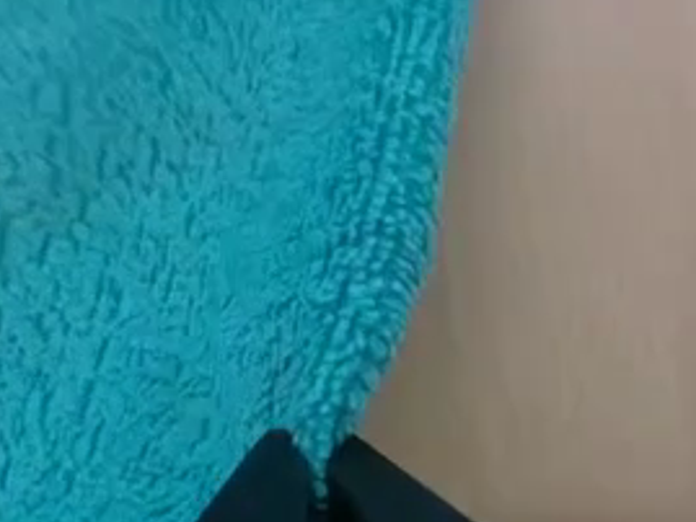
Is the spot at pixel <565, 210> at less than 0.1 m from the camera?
no
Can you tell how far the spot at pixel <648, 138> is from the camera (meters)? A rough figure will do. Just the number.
0.16
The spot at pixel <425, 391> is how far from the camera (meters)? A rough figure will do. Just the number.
0.15
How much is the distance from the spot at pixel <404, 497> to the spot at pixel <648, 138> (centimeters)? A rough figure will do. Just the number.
10
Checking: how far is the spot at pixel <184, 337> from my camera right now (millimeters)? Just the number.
137
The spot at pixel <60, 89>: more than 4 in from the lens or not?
yes
